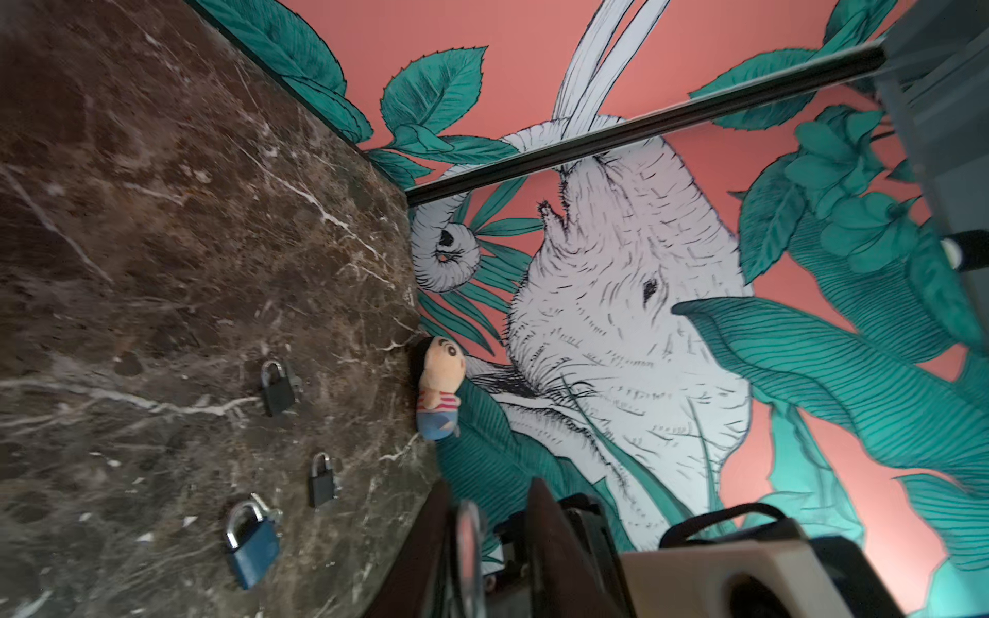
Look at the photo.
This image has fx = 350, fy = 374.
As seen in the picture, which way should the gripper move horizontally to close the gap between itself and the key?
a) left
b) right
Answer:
a
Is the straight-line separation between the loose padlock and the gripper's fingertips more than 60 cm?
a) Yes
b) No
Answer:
b
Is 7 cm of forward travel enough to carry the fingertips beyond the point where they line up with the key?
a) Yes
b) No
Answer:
b
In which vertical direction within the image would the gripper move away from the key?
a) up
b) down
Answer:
a
